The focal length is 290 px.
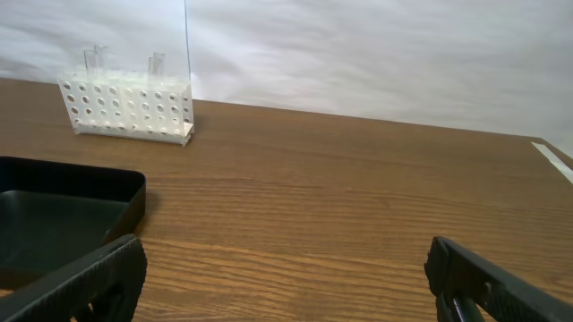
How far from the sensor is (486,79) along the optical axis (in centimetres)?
59.3

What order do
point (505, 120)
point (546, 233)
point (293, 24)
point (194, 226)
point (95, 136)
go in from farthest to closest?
point (505, 120) > point (293, 24) > point (95, 136) > point (546, 233) > point (194, 226)

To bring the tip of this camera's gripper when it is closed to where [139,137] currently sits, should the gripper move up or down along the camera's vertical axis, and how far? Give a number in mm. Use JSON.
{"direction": "up", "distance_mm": 74}

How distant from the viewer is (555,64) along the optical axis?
0.573 m

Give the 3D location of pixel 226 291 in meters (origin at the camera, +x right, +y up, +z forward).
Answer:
(-0.054, -0.118, 0.270)

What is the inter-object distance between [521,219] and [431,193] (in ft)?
0.401

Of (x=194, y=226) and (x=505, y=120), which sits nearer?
(x=194, y=226)

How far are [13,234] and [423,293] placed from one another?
41.6 centimetres

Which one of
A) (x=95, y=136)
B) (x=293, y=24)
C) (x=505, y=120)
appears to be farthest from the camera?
(x=505, y=120)

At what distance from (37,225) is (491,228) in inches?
21.26

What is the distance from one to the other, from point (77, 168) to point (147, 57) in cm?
33.3

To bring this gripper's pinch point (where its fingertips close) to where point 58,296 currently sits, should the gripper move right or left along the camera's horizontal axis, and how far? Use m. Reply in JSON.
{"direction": "left", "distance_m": 0.052}

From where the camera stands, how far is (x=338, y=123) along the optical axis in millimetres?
608

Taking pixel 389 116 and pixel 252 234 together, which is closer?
pixel 252 234

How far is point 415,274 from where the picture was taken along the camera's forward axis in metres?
0.309

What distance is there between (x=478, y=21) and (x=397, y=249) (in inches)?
18.45

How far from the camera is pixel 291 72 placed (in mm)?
597

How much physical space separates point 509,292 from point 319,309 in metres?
0.224

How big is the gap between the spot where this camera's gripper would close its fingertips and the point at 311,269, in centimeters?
21.7

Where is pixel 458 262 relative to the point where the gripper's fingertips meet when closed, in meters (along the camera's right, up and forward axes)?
(0.048, 0.003, -0.018)

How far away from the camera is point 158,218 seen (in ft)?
1.101

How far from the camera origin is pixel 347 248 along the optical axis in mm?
330

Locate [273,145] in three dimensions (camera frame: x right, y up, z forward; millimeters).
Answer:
(-20, 32, 505)

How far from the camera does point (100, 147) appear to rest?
0.445 metres

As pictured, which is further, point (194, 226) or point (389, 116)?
point (389, 116)

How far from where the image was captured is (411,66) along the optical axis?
1.916 feet

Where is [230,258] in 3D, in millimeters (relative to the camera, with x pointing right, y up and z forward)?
(-56, -98, 300)
